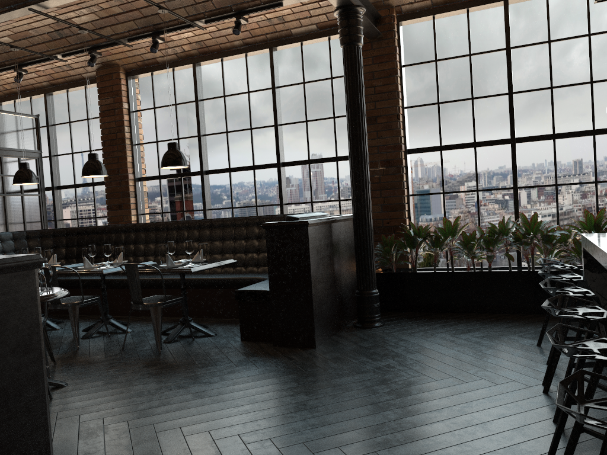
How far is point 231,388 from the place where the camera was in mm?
3800

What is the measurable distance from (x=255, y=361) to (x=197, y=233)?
2.99 meters

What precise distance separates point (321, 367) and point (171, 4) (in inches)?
169

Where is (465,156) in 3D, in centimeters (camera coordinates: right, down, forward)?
(191, -84, 621)

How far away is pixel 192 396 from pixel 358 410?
120 centimetres

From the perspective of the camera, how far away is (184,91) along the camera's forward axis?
768 centimetres

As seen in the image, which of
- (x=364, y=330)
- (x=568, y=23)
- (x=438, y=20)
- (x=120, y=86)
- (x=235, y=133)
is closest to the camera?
(x=364, y=330)

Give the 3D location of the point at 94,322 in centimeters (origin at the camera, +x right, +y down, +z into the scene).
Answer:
(-263, 120, 663)

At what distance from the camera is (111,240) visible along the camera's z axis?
7.61 metres

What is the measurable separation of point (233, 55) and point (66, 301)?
3.91 meters

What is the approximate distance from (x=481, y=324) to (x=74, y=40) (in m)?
5.88

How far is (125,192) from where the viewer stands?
7.98 metres

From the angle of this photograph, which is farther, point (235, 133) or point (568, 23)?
point (235, 133)

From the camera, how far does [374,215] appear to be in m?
6.47

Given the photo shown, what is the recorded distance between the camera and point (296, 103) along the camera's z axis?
276 inches

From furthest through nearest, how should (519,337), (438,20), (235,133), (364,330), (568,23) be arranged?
(235,133), (438,20), (568,23), (364,330), (519,337)

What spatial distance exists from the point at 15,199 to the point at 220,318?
4.24 m

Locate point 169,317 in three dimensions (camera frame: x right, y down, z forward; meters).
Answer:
(-1.69, 1.14, 6.64)

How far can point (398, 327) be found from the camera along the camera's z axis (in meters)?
5.31

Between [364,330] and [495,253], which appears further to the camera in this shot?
[495,253]

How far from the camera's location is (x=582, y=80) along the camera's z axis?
5.69m

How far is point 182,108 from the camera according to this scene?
7.71m

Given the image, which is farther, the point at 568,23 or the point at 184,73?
the point at 184,73
